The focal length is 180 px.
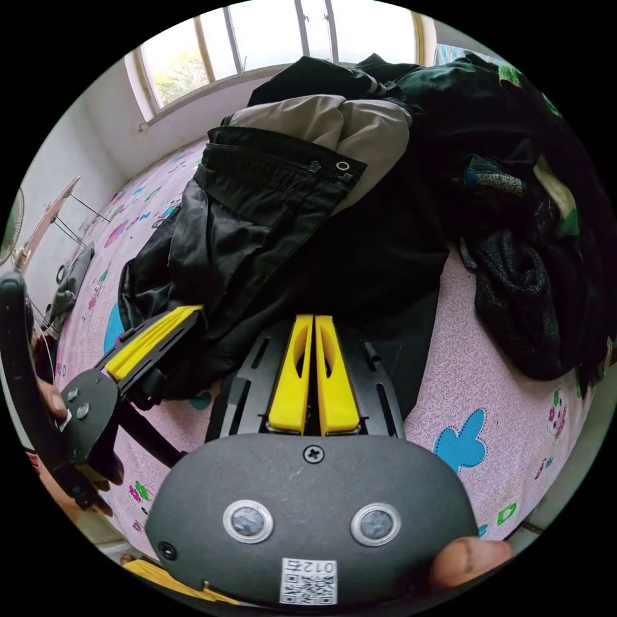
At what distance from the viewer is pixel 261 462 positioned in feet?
0.132

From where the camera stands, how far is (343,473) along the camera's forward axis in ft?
0.124

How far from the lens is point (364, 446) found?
0.146ft

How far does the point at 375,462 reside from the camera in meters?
0.040

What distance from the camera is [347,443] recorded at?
4.6cm

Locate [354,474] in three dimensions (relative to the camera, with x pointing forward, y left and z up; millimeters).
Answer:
(37, -12, -44)

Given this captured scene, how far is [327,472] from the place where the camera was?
1.52 inches

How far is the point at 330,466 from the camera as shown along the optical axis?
1.57 inches

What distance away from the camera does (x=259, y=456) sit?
42 mm

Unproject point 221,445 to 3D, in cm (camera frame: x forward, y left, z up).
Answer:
(4.3, 2.7, -4.0)

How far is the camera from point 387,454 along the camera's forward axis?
4.2cm
